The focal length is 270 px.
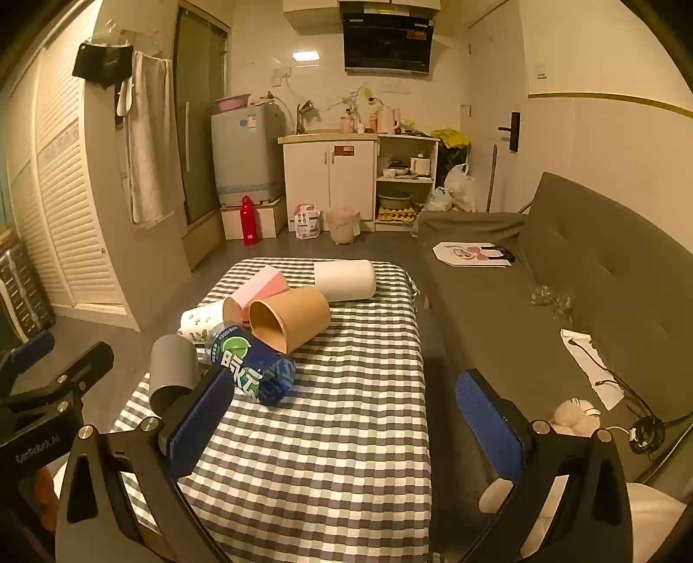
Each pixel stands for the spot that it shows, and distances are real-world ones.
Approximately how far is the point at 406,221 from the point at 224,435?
2069mm

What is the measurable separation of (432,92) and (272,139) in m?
1.448

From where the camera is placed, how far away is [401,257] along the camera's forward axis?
5.769 feet

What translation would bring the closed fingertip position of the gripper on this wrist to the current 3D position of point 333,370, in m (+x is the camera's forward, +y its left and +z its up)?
(0.210, 0.019, -0.068)

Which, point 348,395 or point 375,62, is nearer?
point 348,395

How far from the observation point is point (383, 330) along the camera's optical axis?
15.96 inches

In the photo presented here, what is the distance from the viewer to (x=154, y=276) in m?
1.213

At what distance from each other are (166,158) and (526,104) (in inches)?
80.68

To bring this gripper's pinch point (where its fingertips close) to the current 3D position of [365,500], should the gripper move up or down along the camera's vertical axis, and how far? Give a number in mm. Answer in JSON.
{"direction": "down", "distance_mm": 161}

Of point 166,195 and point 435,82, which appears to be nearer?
point 166,195

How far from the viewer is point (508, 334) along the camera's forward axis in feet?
2.193

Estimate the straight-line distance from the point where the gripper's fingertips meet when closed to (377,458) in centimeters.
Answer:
17.3

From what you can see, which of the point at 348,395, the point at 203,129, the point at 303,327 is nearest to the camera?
the point at 348,395

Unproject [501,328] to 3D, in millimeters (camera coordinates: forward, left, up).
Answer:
(693, -460, -111)

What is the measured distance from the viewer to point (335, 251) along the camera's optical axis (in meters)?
1.842

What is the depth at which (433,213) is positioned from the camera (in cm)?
115.6

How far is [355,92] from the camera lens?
6.043 ft

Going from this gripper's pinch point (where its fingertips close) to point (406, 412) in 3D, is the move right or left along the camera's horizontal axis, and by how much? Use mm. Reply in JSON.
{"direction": "right", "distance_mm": 67}

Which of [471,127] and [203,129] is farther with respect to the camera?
[471,127]

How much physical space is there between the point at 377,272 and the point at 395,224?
1.654m

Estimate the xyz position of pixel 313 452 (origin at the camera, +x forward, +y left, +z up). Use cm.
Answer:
(24.0, 3.5, -16.8)

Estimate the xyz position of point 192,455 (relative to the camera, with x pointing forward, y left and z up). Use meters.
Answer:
(0.061, 0.048, -0.051)

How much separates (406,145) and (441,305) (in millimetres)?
1641

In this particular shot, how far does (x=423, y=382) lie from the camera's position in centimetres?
32.4

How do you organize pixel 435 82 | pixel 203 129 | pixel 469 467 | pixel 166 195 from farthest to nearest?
pixel 435 82
pixel 203 129
pixel 166 195
pixel 469 467

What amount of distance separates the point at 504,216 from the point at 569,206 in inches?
15.72

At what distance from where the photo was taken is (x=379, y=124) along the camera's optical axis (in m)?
1.805
